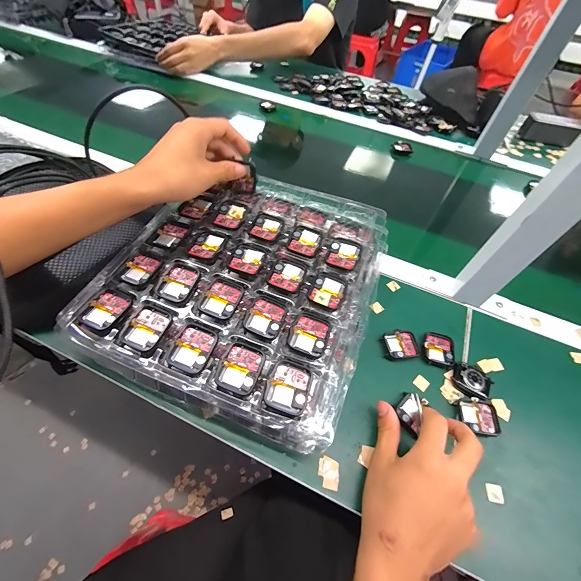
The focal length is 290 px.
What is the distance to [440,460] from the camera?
0.256 meters

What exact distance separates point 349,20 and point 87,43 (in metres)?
0.836

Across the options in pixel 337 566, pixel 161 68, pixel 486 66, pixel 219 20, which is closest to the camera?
pixel 337 566

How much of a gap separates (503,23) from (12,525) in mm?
3376

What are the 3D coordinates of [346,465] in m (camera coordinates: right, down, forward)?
(0.058, 0.181, 0.300)

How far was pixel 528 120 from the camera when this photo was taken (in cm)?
73.0

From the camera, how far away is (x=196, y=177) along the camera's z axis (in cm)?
32.4

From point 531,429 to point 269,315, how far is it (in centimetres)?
33.0

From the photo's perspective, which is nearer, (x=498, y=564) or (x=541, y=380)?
(x=498, y=564)

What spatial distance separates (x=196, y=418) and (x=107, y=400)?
0.856m

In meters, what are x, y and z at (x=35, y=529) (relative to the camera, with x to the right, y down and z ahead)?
(-0.682, 0.640, 0.777)

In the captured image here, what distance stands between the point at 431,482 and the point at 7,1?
155.0 centimetres

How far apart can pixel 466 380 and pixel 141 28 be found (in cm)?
123.3

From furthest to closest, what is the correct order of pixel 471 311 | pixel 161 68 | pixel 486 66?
pixel 486 66 → pixel 161 68 → pixel 471 311

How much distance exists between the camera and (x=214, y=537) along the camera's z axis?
38.8 centimetres

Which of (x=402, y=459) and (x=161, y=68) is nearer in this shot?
(x=402, y=459)

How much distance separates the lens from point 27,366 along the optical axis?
102.0 centimetres

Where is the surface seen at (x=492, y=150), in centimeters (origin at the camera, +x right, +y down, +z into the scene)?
(45.1, -31.2, 64.9)

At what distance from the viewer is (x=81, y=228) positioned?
282 mm

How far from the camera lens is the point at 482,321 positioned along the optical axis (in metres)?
0.411

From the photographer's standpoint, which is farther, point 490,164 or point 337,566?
point 490,164

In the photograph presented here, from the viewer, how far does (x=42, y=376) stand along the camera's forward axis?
3.300 ft

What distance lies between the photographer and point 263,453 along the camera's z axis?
12.04 inches
